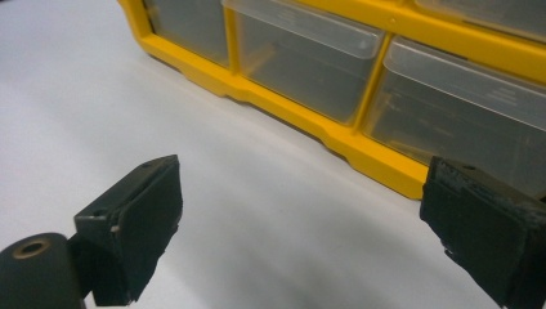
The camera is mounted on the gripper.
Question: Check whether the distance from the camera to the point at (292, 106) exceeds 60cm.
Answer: No.

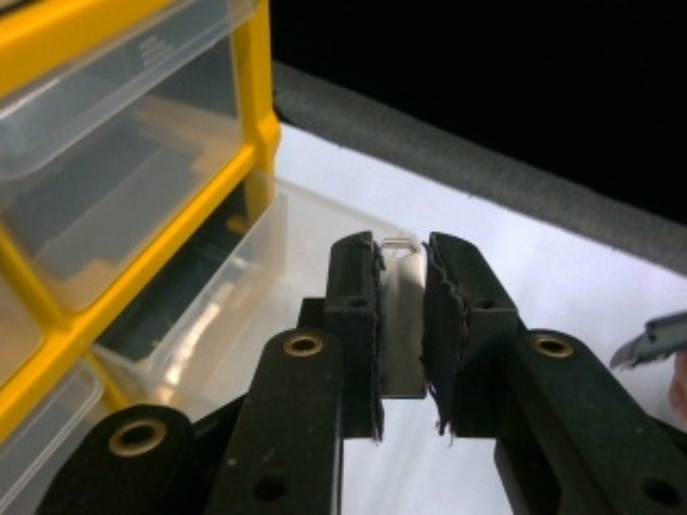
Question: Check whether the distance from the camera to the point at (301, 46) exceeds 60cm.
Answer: Yes.

